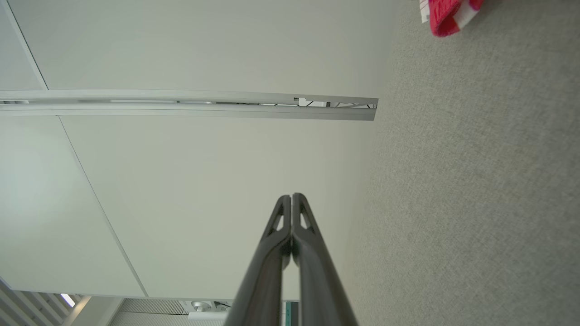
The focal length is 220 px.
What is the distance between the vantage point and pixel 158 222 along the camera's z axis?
83.1cm

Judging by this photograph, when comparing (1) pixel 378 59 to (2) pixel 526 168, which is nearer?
(2) pixel 526 168

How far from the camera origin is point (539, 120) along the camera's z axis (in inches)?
4.58

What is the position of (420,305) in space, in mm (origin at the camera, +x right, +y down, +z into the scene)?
(125, 121, 208)

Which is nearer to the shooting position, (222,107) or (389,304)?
(389,304)

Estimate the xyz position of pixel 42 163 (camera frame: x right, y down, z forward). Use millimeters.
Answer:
(-806, -50, 694)

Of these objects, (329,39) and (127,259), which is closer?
(329,39)

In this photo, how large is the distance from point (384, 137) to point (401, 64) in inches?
3.71

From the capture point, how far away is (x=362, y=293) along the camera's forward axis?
0.373 meters

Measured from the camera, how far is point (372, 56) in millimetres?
606

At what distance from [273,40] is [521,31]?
0.566m

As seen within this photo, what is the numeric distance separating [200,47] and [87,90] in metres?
0.351

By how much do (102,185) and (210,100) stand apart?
489 millimetres

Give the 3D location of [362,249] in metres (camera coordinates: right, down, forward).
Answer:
(0.129, 0.126, 0.395)

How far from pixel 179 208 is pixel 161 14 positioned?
0.583 metres

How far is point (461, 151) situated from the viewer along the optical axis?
0.170 m

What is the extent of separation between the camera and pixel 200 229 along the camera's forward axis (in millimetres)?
861

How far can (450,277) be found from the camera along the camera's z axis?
0.574 ft

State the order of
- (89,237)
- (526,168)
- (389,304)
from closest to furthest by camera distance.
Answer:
(526,168)
(389,304)
(89,237)

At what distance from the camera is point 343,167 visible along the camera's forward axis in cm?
76.5

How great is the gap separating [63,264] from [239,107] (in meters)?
1.021

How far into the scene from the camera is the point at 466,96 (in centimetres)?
16.7

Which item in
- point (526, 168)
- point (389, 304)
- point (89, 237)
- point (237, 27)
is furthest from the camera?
point (89, 237)
